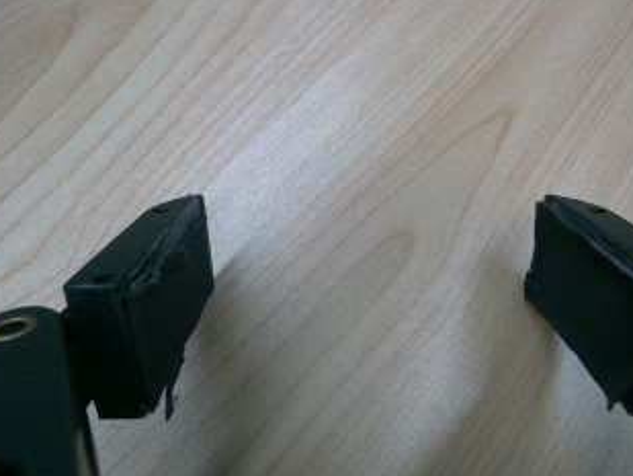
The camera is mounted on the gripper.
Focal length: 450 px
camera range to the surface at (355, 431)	8.9 centimeters
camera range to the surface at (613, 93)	12.2 centimeters
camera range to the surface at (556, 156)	11.4 centimeters
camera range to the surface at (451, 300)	9.9 centimeters
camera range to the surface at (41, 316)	6.5 centimeters
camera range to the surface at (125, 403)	6.8 centimeters
